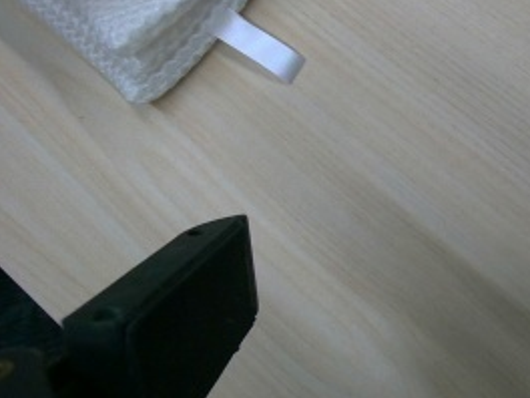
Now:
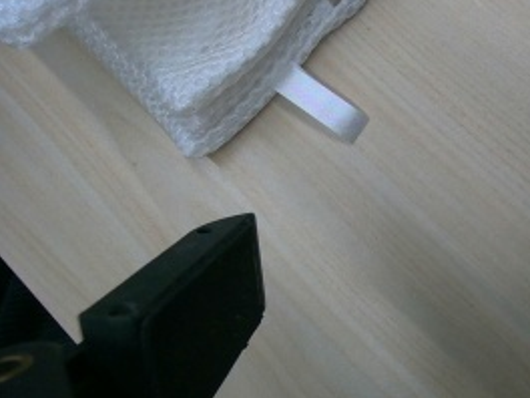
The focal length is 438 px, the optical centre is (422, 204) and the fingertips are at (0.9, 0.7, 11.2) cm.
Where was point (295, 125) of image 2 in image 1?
[237, 71]
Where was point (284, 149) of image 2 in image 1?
[226, 93]
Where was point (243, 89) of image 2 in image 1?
[183, 34]
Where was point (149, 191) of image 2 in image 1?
[100, 145]
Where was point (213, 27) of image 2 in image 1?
out of view
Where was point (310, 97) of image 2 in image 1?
[250, 42]
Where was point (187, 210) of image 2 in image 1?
[135, 157]
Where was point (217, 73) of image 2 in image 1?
[152, 12]
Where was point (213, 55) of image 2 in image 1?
out of view
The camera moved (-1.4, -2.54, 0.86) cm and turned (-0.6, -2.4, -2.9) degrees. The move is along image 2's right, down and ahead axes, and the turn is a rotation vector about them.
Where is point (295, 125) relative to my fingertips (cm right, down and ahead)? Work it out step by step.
Match in image 1: (237, 71)
Lens distortion: small
Without the rotation = (237, 71) rotated by (0.6, 2.4, 2.9) degrees = (265, 60)
Parallax in y = 60 - 125 = -65 px
Pixels from centre = 60 - 204 = -144 px
Depth = (focal length * move down - pixels from centre * move ahead) / parallax = (438 * (-2.54) - (-144) * 0.86) / (-65) = (-1112.52 - (-123.84)) / (-65) = -988.68 / (-65) = 15.2 cm
Right of the camera = (x - centre x) * depth / focal length = (295 - 422) * 15.2 / 438 = -4.4 cm
Down from the camera = (y - centre y) * depth / focal length = (125 - 204) * 15.2 / 438 = -2.7 cm
From the fingertips = (right, down, depth) - fingertips = (-4.4, -2.7, 15.2) - (0.9, 0.7, 11.2) = (-5.3, -3.4, 4.0) cm
Would closing now pinch that exact spot? no
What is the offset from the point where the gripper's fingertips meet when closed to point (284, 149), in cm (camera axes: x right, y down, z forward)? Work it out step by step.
Match in image 1: (226, 93)
Lens distortion: small
Without the rotation = (226, 93) rotated by (0.6, 2.4, 2.9) degrees = (253, 81)
Parallax in y = 81 - 149 = -68 px
Pixels from centre = 81 - 204 = -123 px
Depth = (focal length * move down - pixels from centre * move ahead) / parallax = (438 * (-2.54) - (-123) * 0.86) / (-68) = (-1112.52 - (-105.78)) / (-68) = -1006.74 / (-68) = 14.8 cm
Right of the camera = (x - centre x) * depth / focal length = (284 - 422) * 14.8 / 438 = -4.7 cm
Down from the camera = (y - centre y) * depth / focal length = (149 - 204) * 14.8 / 438 = -1.9 cm
From the fingertips = (right, down, depth) - fingertips = (-4.7, -1.9, 14.8) - (0.9, 0.7, 11.2) = (-5.6, -2.6, 3.6) cm
Would closing now pinch that exact spot? no
